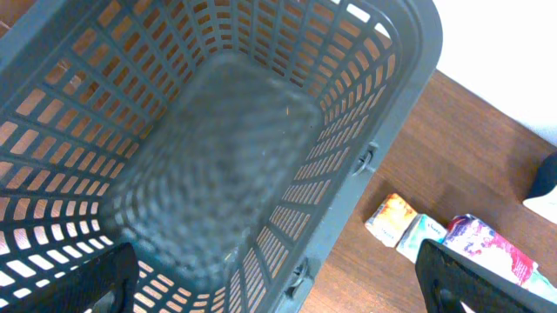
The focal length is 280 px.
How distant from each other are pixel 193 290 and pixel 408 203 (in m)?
0.390

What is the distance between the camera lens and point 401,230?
47.0 cm

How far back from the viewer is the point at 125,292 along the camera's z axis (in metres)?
0.089

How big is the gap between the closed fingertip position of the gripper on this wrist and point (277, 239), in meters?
0.229

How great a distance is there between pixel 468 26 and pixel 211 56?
0.424m

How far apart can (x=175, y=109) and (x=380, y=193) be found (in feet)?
1.257

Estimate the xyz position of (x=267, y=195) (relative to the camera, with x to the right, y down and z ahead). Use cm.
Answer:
(-1.9, 6.2, 45.8)

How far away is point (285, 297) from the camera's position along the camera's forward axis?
0.203 meters

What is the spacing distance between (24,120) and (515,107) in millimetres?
743

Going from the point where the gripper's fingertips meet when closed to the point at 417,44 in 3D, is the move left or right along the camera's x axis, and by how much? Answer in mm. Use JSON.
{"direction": "right", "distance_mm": 121}

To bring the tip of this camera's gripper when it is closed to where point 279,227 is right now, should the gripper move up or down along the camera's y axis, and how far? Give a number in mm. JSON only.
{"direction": "down", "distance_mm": 50}

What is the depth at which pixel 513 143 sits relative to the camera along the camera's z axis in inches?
21.31

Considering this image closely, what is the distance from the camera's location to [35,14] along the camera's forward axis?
0.236 metres

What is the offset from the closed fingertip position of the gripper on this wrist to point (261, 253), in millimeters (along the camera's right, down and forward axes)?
(-21, 84, 249)

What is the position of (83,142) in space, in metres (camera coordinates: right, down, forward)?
(-0.239, -0.018, 0.342)

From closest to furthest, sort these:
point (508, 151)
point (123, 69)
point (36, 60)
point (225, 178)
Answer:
1. point (36, 60)
2. point (123, 69)
3. point (225, 178)
4. point (508, 151)

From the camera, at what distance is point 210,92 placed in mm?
478

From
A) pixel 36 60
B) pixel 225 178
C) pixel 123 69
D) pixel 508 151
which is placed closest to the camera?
pixel 36 60

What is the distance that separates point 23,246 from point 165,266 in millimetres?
177

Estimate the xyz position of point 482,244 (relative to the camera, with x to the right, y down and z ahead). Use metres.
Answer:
(0.318, 0.137, 0.437)

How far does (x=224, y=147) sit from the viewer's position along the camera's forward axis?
465 mm

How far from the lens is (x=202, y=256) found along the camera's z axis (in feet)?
1.442

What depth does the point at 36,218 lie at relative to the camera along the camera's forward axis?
344 millimetres

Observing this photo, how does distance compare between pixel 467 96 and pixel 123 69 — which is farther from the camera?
pixel 467 96

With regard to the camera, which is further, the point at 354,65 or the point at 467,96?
the point at 467,96

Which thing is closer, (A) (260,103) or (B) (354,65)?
(B) (354,65)

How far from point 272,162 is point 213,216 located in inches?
5.04
